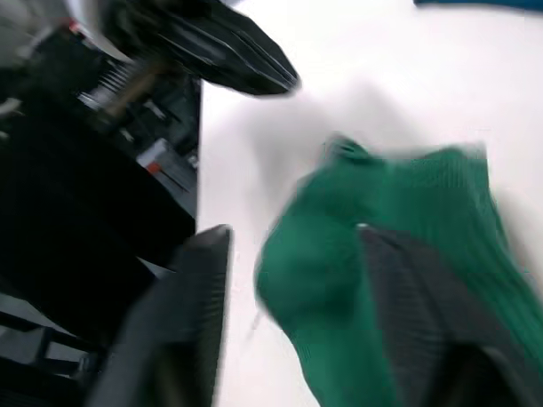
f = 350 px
Point [229, 82] nearer to the lens than point [241, 194]?
1: Yes
2: No
=> 1
Of the two, point [434, 182] and point [153, 65], which one is farther back?
1: point [434, 182]
2: point [153, 65]
=> 2
What distance is there between point [153, 65] and point [452, 295]?
1: 37.9 cm
2: 16.7 cm
3: 11.0 cm
4: 25.1 cm
=> 2
How far is point [211, 186] from where the picture was taken?
1: 44.2 cm
2: 18.6 cm
3: 12.0 cm
4: 28.6 cm
=> 4
Hey, which is nearer the camera, point [212, 45] or point [452, 295]?
1: point [212, 45]
2: point [452, 295]
=> 2
Tell me how far it is between point [434, 182] and point [211, 186].
1: 62.1 cm
2: 34.4 cm
3: 19.0 cm
=> 3
